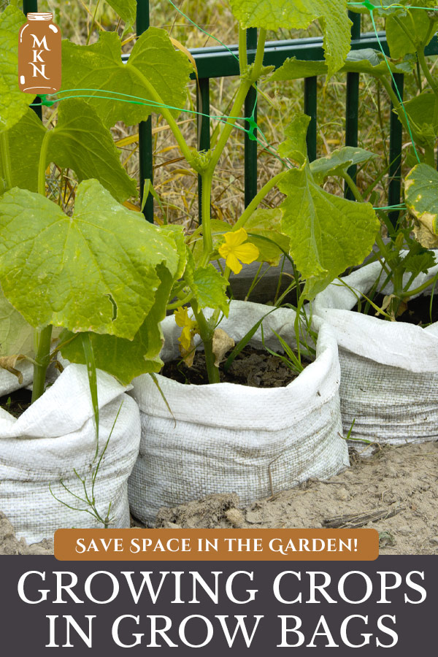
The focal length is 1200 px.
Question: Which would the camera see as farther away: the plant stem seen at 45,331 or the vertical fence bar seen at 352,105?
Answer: the vertical fence bar

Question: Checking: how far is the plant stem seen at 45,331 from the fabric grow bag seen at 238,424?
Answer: 36 cm

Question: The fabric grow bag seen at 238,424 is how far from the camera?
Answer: 204 cm

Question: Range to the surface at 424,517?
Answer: 205 cm

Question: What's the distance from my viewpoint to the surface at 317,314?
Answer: 233 cm

